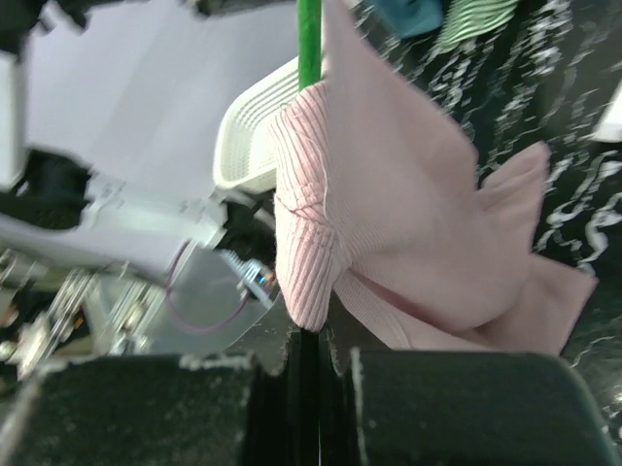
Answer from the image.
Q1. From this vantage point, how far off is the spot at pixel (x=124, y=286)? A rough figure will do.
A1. approx. 1.06 m

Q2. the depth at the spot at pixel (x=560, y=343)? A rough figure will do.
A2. approx. 0.40 m

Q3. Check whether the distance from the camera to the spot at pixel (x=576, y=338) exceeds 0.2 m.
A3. yes

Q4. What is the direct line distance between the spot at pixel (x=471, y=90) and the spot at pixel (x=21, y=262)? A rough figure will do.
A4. approx. 0.87 m

